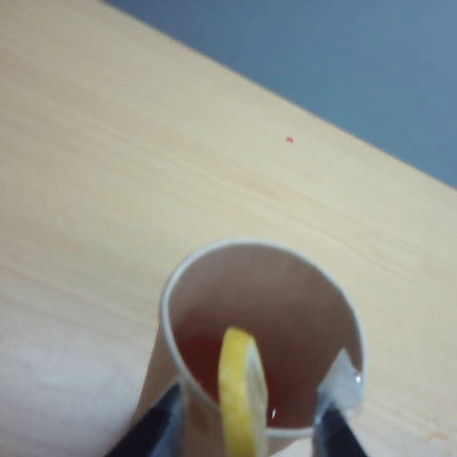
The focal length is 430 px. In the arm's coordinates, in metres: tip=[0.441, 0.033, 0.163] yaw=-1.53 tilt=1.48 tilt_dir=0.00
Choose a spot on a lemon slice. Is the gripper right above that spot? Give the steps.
Lemon slice: at (242, 390)
Spot straight below the gripper: (245, 406)
Offset right in the picture ≈ -0.002 m
Offset up in the picture ≈ 0.003 m
Picture right, in the arm's axes = (cos(yaw), sin(yaw)) = (cos(-1.53), sin(-1.53)) = (0.041, -0.999)
Picture up, in the arm's axes = (-sin(yaw), cos(yaw)) = (0.999, 0.041)
Move = offset right × picture right + offset up × picture up = -0.002 × (0.041, -0.999) + 0.003 × (0.999, 0.041) = (0.003, 0.002) m
Goal = tip + move = (0.441, 0.033) + (0.003, 0.002) = (0.444, 0.035) m
Distance to move = √(0.003² + 0.002²) = 0.004 m
Lined up (within 0.02 m)? 0.004 < 0.02, so yes
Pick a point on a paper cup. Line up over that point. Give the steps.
Paper cup: at (264, 325)
Spot straight below the gripper: (245, 406)
Offset right in the picture ≈ 0.021 m
Offset up in the picture ≈ 0.077 m
Picture right, in the arm's axes = (cos(yaw), sin(yaw)) = (cos(-1.53), sin(-1.53)) = (0.041, -0.999)
Picture up, in the arm's axes = (-sin(yaw), cos(yaw)) = (0.999, 0.041)
Move = offset right × picture right + offset up × picture up = 0.021 × (0.041, -0.999) + 0.077 × (0.999, 0.041) = (0.078, -0.018) m
Goal = tip + move = (0.441, 0.033) + (0.078, -0.018) = (0.519, 0.015) m
Distance to move = √(0.078² + (-0.018)²) = 0.080 m
Lined up before the move (within 0.02 m)? 0.080 ≥ 0.02, so no
